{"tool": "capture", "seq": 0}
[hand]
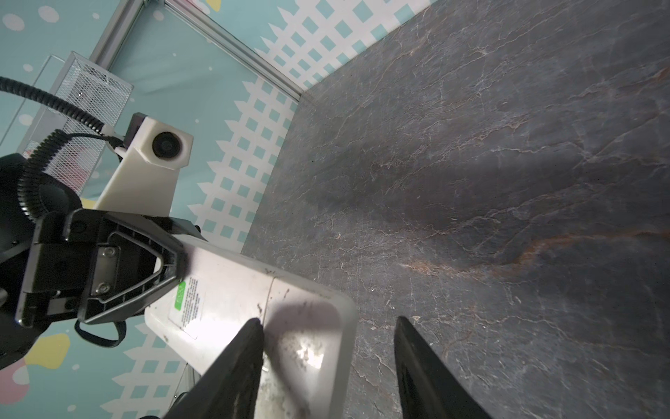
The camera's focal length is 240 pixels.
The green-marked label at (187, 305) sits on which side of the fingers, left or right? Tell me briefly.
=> Going by the photo, left.
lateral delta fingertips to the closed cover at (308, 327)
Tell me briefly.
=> It comes to 0.3 in left.
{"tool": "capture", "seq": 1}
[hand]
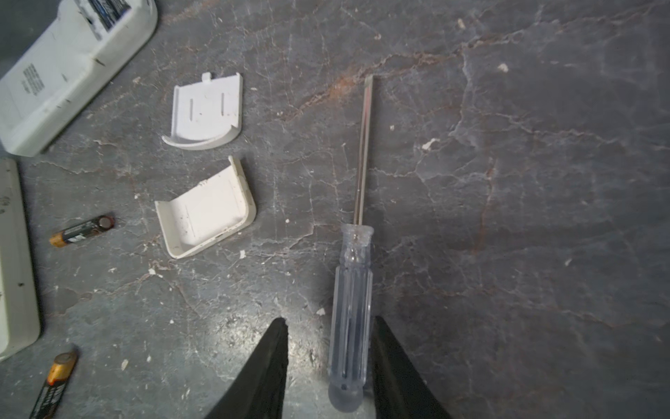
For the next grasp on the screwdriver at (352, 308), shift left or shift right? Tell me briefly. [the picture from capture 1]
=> Right, that's it.
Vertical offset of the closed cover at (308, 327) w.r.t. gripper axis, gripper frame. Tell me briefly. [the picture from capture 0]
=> Looks like 0.3 in up.
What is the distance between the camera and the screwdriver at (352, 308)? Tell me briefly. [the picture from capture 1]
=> Estimated at 4.5 in.
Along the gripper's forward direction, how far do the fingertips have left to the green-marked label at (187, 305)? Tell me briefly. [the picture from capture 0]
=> 1.2 in from the fingertips.
